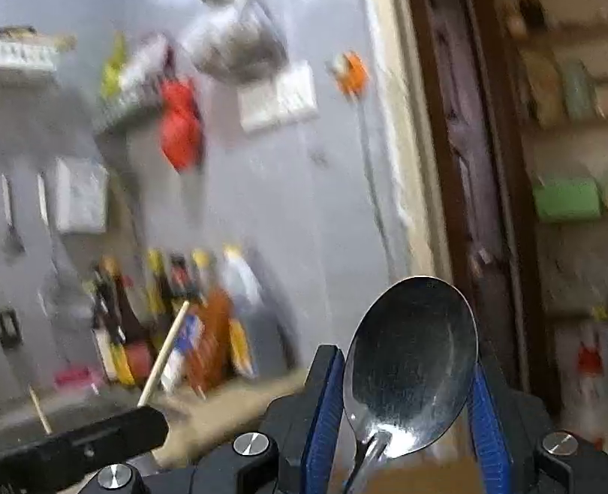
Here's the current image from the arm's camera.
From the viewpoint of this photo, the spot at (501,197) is 1302 mm away.
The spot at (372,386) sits 121 mm from the camera.
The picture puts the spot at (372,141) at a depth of 717 mm.
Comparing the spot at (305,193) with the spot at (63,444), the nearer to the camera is the spot at (63,444).
